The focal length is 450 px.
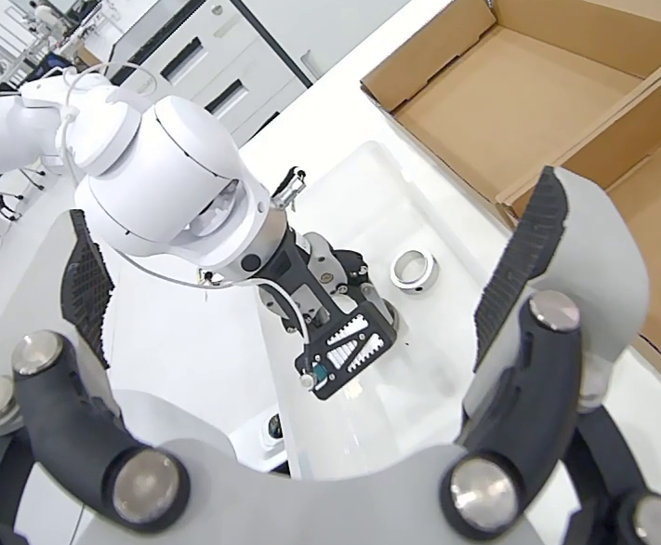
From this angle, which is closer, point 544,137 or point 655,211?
point 655,211

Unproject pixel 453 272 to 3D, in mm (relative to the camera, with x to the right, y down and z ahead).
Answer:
(116, 1, 454)

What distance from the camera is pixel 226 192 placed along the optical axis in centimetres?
32.2

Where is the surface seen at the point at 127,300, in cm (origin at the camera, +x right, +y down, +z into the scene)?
(-104.2, 14.7, 227.0)

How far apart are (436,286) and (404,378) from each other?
0.093 m

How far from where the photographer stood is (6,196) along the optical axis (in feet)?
13.984

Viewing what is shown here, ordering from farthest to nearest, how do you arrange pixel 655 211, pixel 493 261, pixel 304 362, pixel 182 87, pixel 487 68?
pixel 182 87 > pixel 487 68 > pixel 493 261 > pixel 655 211 > pixel 304 362

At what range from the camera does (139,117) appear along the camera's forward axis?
27.8cm

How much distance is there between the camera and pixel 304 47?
0.978 meters

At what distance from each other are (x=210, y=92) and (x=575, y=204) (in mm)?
1038

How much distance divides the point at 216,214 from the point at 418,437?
25.4 cm

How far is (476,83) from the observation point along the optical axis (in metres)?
0.555

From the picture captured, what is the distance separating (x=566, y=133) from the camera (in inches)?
17.48

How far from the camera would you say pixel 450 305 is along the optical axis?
0.441 meters

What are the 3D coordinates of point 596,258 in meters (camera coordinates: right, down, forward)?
(0.047, -0.002, 0.080)

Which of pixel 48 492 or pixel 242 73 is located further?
pixel 242 73

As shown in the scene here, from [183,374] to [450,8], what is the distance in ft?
5.025

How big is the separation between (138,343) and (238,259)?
1883mm

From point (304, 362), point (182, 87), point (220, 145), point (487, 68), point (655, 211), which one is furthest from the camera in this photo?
point (182, 87)

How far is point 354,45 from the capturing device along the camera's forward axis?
1.012m

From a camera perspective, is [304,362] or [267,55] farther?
[267,55]

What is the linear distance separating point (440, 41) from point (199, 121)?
0.440 metres

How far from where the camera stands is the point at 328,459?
1.445 feet
